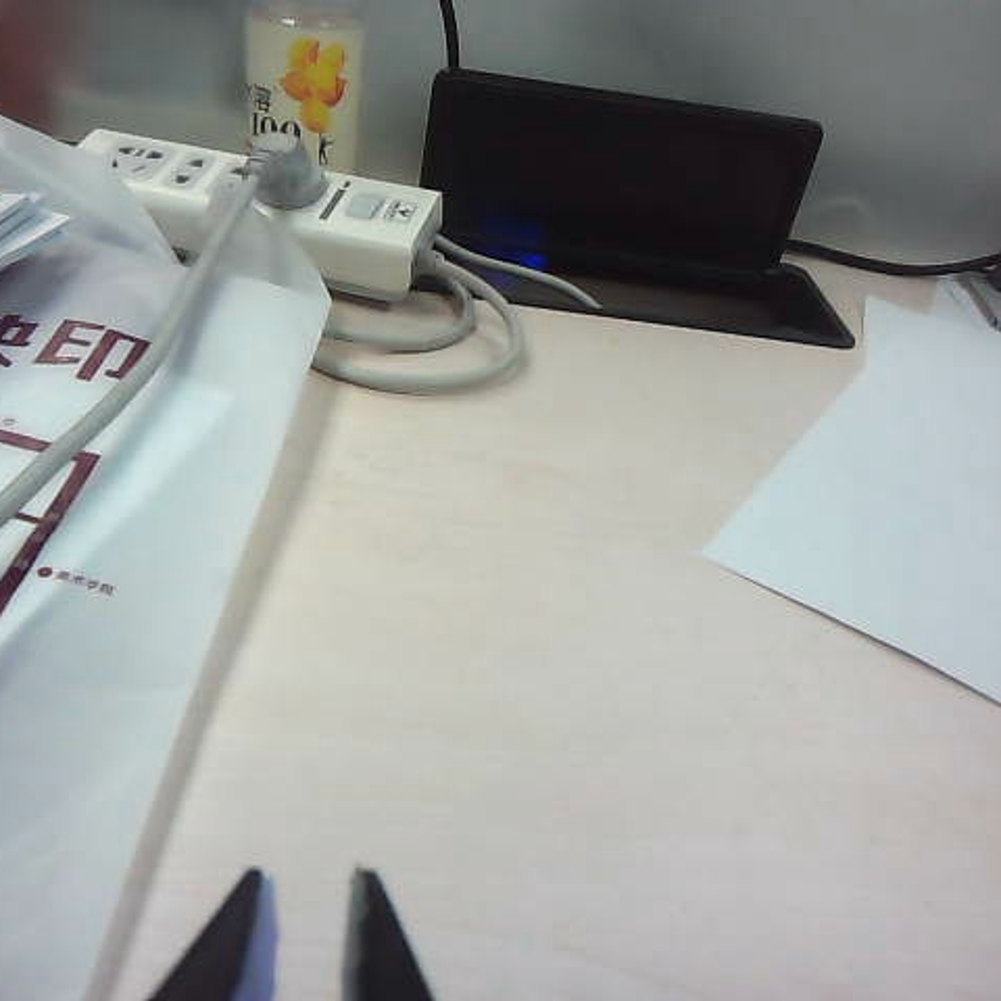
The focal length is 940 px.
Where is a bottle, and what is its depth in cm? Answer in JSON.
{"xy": [305, 42], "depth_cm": 48.6}
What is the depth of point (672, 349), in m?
0.488
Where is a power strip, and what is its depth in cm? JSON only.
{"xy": [365, 230], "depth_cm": 45.5}
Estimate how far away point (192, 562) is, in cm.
29.0
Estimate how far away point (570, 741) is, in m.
0.274
